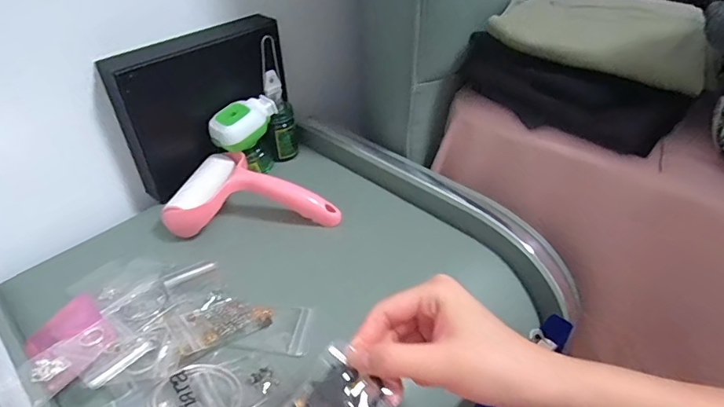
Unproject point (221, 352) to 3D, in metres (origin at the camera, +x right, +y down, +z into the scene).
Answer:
(-0.117, 0.123, 0.379)

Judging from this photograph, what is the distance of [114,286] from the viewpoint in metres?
0.44

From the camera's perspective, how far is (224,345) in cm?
38.3

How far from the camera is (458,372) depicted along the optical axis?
24.1 centimetres

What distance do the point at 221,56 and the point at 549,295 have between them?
0.45m

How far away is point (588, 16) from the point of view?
515 millimetres

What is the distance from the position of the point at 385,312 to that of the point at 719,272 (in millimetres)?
342

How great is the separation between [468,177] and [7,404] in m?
0.47

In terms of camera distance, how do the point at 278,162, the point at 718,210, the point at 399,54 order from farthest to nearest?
the point at 278,162, the point at 399,54, the point at 718,210

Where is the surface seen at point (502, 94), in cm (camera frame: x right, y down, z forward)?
(15.5, -11.9, 50.3)

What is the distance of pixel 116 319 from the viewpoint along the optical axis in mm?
393

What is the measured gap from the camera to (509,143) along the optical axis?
49.6 cm

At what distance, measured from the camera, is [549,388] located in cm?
24.3

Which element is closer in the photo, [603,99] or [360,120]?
[603,99]

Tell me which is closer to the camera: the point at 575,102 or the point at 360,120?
the point at 575,102

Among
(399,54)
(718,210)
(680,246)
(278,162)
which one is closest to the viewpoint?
(718,210)

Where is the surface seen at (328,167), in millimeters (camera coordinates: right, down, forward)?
(-43, -46, 596)

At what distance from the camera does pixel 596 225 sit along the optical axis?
47.6 centimetres

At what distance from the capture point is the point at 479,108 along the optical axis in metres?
0.53

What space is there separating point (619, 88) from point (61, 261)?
1.950ft

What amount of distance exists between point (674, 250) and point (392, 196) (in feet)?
0.94

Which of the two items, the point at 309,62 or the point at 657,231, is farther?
the point at 309,62
